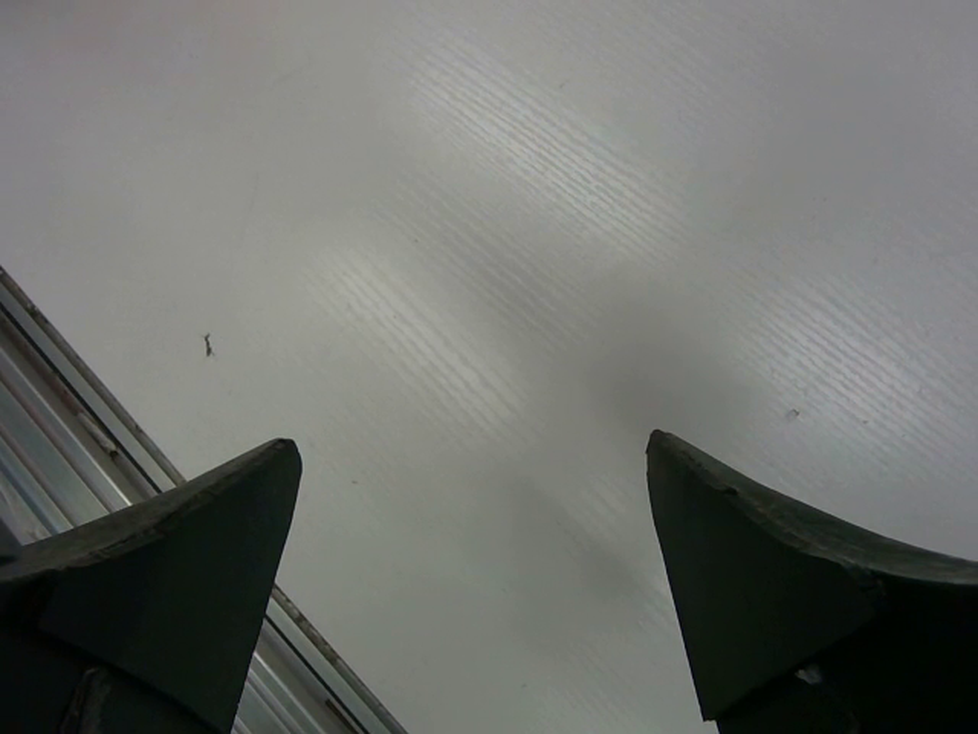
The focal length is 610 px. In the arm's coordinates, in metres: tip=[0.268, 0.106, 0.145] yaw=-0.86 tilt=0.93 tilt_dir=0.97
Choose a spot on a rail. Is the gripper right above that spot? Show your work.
Rail: pixel (90, 398)
Where the gripper would land: (573, 418)
Gap right in the picture ≈ -0.297 m
Gap up in the picture ≈ 0.008 m
Picture right, in the arm's axes = (cos(yaw), sin(yaw)) = (cos(-0.86), sin(-0.86)) = (0.652, -0.758)
Picture up, in the arm's axes = (-sin(yaw), cos(yaw)) = (0.758, 0.652)
Move = gap right × picture right + gap up × picture up = -0.297 × (0.652, -0.758) + 0.008 × (0.758, 0.652) = (-0.188, 0.230) m
Goal = tip + move = (0.268, 0.106) + (-0.188, 0.230) = (0.080, 0.336) m
Length of the move = √((-0.188)² + 0.230²) = 0.297 m
Lined up (within 0.02 m)? 0.297 ≥ 0.02, so no
